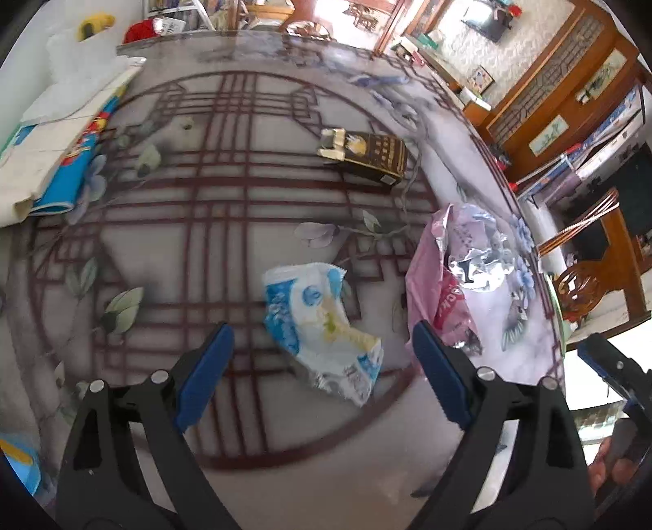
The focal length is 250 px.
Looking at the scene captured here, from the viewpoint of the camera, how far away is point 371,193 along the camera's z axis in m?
0.23

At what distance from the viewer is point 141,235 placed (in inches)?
6.02

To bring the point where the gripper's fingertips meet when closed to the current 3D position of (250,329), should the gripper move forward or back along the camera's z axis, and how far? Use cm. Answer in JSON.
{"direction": "forward", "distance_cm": 2.3}

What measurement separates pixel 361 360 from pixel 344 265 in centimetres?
7.7

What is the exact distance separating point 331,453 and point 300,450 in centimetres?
2.1

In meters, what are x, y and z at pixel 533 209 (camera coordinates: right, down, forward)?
(2.251, -0.497, 1.967)

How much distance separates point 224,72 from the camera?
0.26m

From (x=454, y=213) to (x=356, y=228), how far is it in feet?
0.28

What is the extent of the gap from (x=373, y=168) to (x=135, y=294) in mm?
220

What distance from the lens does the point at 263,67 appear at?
288 millimetres

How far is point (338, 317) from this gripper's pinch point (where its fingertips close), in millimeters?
14

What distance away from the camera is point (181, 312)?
0.471ft

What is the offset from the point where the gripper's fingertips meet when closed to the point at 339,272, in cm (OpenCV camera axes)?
(1.1, -2.3, 4.4)

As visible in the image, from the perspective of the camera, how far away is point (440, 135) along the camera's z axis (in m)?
0.33

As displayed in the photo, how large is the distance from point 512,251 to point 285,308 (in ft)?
1.03

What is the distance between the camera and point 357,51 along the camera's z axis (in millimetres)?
416

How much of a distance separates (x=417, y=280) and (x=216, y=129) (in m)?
0.23

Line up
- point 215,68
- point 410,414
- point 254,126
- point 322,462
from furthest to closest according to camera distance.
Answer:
1. point 215,68
2. point 254,126
3. point 410,414
4. point 322,462

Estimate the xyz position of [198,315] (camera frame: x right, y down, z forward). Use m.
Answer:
(-0.082, 0.039, 0.146)

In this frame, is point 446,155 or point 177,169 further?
point 446,155

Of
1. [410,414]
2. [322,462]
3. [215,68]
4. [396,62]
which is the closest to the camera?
[322,462]

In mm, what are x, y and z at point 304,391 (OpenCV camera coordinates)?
(-13, 88, 146)

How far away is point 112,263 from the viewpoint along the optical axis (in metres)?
0.14

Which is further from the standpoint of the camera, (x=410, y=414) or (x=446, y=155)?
(x=446, y=155)

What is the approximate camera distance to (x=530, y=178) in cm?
156.4

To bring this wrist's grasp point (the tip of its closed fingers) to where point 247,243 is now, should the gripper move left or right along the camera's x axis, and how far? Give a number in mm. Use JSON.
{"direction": "left", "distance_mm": 55}

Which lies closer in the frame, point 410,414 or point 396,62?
point 410,414
